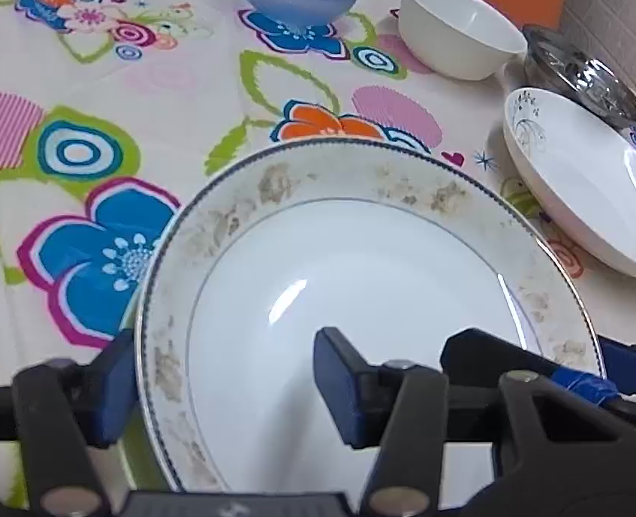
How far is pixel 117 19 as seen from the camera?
304mm

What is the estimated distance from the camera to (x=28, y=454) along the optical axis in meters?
0.067

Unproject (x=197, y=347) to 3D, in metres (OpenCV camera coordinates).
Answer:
(-0.034, 0.026, 0.159)

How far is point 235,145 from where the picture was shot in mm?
271

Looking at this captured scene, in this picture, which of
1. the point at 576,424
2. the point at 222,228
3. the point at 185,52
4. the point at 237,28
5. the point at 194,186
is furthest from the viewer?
the point at 237,28

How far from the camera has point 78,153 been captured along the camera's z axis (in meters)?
0.227

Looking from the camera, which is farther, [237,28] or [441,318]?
[237,28]

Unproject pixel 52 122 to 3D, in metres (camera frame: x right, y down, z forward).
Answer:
(-0.122, -0.062, 0.232)

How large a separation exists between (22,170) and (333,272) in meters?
0.135

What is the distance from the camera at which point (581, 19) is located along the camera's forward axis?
112.0 cm

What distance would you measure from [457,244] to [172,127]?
14.5 cm

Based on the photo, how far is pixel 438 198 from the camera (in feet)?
0.726

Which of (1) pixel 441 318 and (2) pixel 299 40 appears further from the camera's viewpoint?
(2) pixel 299 40

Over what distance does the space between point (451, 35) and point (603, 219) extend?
0.174 m

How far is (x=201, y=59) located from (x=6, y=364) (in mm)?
216

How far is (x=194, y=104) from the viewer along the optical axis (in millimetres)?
280

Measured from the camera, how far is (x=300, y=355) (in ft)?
0.591

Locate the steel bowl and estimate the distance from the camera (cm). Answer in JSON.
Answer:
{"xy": [589, 79], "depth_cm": 48.6}

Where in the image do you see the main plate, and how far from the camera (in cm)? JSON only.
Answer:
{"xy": [357, 229], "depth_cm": 21.2}
